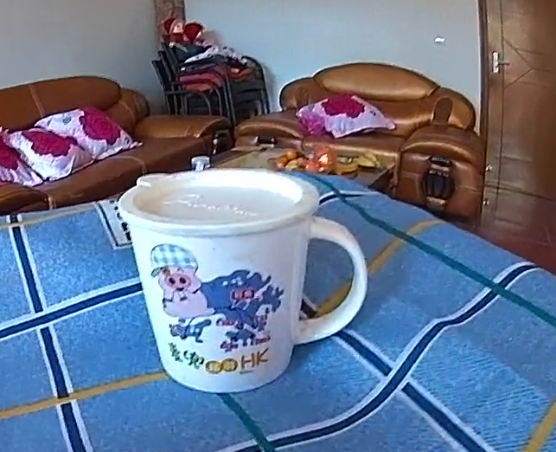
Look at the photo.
Along the camera's viewing axis, the point at (x=462, y=257) is 1 foot out.
Along the camera's viewing axis, the point at (x=283, y=119) is 12 feet out.
Along the camera's viewing axis, the point at (x=463, y=74) is 12 feet out.
Along the camera's viewing axis, the point at (x=510, y=140) is 13 feet out.
Along the camera's viewing axis, the point at (x=14, y=72) is 10 feet out.
Along the camera's viewing axis, the point at (x=397, y=167) is 10 feet out.
